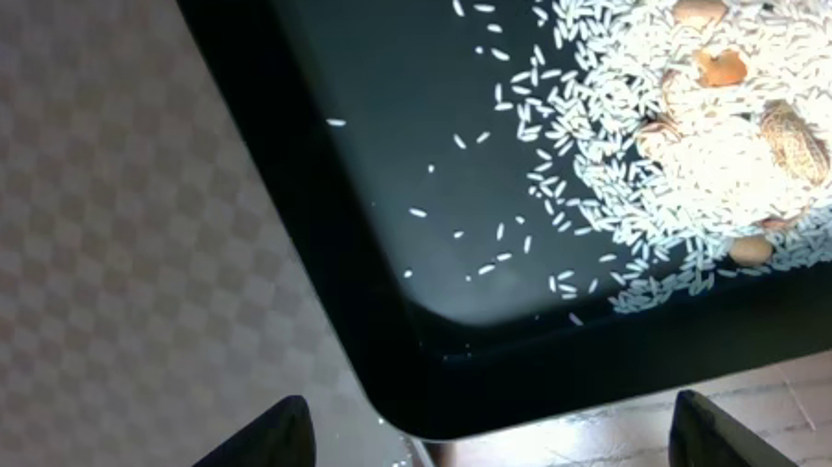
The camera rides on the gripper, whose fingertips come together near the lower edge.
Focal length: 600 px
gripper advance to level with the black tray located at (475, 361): 124 mm
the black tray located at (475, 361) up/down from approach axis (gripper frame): down 77 mm
